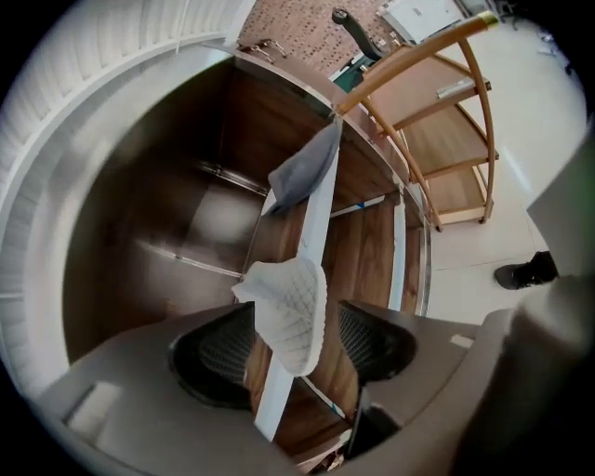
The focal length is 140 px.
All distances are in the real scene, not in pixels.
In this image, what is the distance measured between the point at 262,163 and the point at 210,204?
25.5 centimetres

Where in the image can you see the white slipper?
(290, 311)

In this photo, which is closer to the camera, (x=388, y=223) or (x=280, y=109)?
(x=280, y=109)

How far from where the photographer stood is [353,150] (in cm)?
28.6

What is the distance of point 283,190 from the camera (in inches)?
9.19

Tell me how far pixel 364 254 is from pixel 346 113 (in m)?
0.379

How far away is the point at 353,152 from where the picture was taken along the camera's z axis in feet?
0.955

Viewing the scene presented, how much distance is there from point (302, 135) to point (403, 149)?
0.820 ft

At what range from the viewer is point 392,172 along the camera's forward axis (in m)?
0.311

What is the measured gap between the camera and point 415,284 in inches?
18.14

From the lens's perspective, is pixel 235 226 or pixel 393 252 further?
pixel 235 226

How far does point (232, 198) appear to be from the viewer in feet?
1.742

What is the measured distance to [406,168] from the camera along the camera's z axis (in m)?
0.336

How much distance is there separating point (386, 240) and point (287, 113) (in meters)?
0.412

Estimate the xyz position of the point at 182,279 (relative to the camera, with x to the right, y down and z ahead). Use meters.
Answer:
(-0.403, 0.149, 0.399)

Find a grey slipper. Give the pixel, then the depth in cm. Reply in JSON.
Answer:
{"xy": [302, 173], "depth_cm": 19.7}

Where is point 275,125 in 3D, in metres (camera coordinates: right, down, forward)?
(-0.054, -0.269, 0.282)

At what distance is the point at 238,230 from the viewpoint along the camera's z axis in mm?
525

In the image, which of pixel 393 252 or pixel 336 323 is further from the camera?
pixel 336 323
